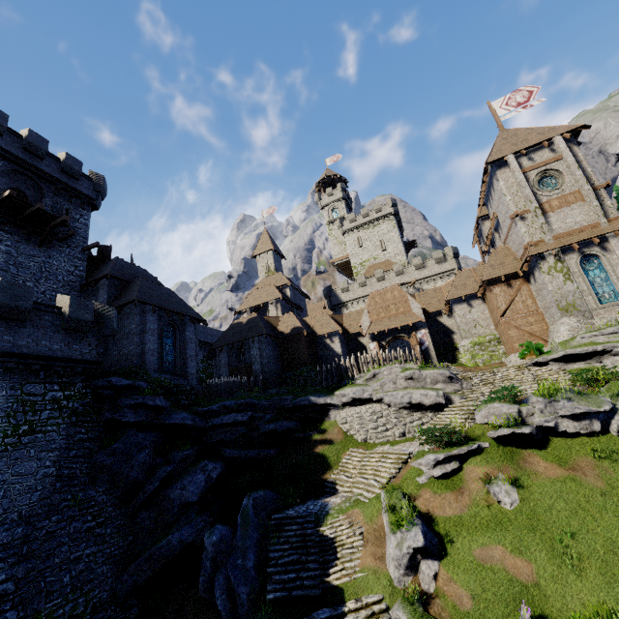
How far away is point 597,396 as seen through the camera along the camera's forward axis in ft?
47.4

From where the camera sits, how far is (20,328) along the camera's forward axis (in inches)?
594

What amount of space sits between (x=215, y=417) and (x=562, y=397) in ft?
64.9

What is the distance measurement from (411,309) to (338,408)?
13.8 m

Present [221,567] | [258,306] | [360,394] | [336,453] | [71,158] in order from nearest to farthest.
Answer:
1. [221,567]
2. [336,453]
3. [360,394]
4. [71,158]
5. [258,306]

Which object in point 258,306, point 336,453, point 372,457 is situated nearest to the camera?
point 372,457

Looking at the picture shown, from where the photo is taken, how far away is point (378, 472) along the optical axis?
687 inches

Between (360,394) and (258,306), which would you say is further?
(258,306)

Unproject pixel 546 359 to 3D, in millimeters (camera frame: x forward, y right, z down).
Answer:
(21297, 16339, 3427)

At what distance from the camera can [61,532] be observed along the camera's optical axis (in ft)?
46.9

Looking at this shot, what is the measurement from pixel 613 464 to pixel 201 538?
66.6 ft

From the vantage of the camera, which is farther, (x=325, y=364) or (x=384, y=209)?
(x=384, y=209)

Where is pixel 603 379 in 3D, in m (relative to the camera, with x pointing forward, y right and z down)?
(16.83, 15.96, 3.81)

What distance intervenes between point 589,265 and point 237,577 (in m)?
29.0

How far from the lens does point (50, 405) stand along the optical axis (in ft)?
51.4

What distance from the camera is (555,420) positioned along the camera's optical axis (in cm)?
1444

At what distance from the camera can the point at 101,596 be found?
14.6 m

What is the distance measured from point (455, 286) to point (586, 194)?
469 inches

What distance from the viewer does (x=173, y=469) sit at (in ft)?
60.0

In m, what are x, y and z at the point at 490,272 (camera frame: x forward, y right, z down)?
(27.11, 15.88, -3.26)

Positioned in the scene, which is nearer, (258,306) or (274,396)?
(274,396)

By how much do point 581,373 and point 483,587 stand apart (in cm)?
1280

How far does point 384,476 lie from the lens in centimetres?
1675
